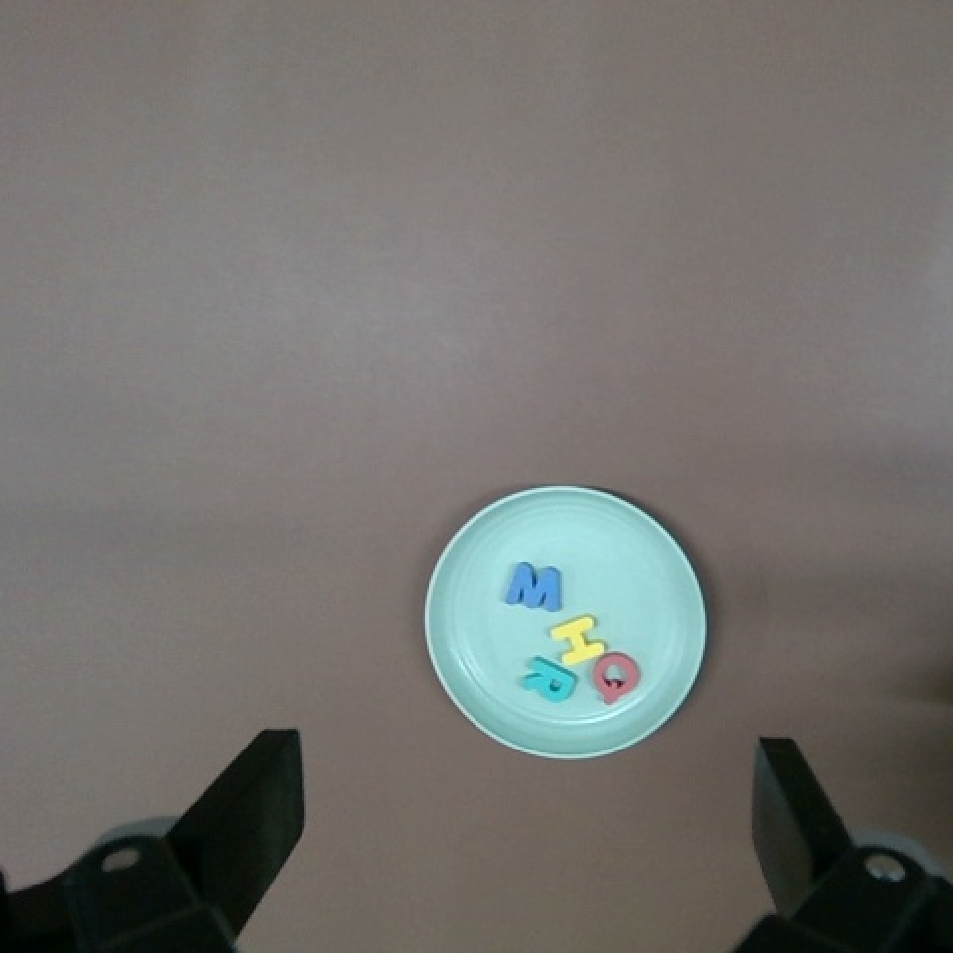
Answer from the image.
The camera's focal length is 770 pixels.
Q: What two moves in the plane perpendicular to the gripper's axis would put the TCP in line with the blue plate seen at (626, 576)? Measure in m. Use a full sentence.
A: In the tool frame, pointing the fingers straight at the blue plate seen at (626, 576) calls for a shift of 0.045 m right and 0.039 m down.
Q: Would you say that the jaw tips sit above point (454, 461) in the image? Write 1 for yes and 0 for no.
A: 0.
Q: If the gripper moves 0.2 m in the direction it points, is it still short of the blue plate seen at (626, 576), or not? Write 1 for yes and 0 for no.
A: 1
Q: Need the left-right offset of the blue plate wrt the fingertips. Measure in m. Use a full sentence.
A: The TCP must translate sideways to align with the blue plate, by 0.045 m right.
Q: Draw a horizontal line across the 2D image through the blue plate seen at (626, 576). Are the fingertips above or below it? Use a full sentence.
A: The fingertips appear below the blue plate seen at (626, 576) in the 2D image.
